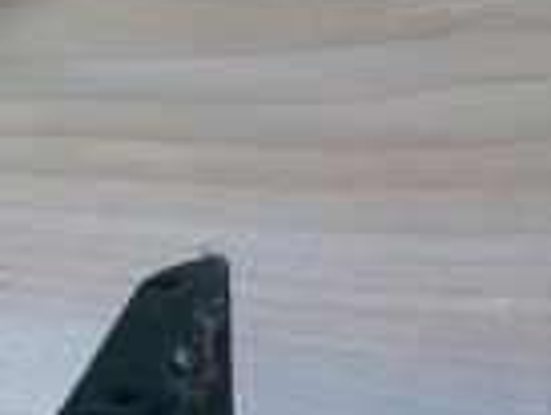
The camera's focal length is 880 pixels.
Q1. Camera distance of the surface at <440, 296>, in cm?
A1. I'd estimate 14.2 cm.

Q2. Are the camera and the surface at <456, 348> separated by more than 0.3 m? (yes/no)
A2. No.

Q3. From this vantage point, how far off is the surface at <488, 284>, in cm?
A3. 14.3 cm or so.

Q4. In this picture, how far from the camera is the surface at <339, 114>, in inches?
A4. The camera is 6.7 in from the surface at <339, 114>.

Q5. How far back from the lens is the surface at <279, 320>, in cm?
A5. Depth: 14.1 cm.

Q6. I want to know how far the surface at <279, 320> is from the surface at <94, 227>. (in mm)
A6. roughly 38 mm

